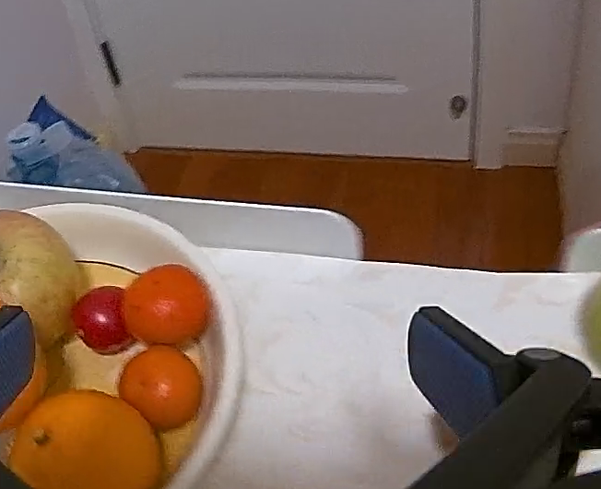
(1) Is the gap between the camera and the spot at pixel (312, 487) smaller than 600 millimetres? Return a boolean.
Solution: True
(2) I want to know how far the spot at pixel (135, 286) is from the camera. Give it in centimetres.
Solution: 30.0 centimetres
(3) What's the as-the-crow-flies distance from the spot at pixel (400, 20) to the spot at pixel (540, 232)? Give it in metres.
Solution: 0.496 metres
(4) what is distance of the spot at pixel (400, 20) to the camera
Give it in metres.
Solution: 1.209 metres
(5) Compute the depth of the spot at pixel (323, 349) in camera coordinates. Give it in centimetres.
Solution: 32.3 centimetres
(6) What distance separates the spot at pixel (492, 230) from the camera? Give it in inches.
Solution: 52.5 inches
